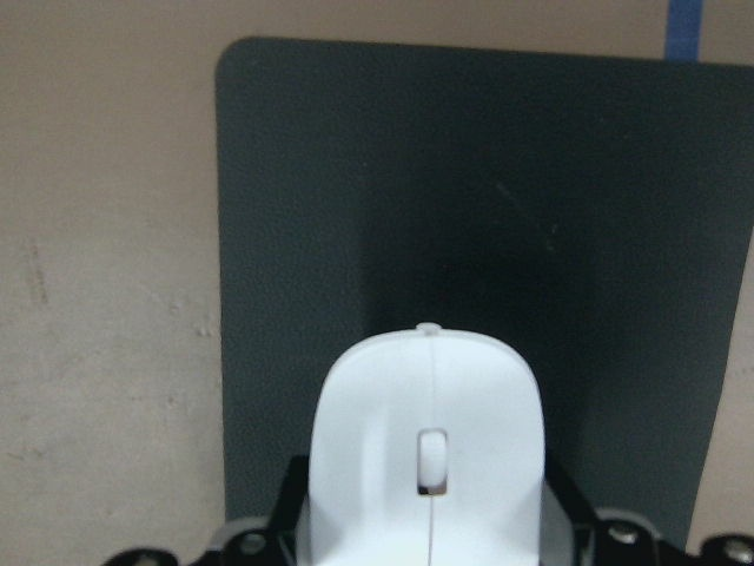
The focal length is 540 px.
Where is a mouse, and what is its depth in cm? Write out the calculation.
Location: (428, 454)
Opposite edges: (311, 444), (543, 444)
Apparent size = 543 − 311 = 232 px
Actual size ≈ 5.7 cm
Depth = focal length × actual size ÷ apparent size = 540 × 5.7 ÷ 232 = 13.3 cm
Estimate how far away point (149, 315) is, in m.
0.169
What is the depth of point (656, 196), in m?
0.164
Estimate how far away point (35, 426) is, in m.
0.177
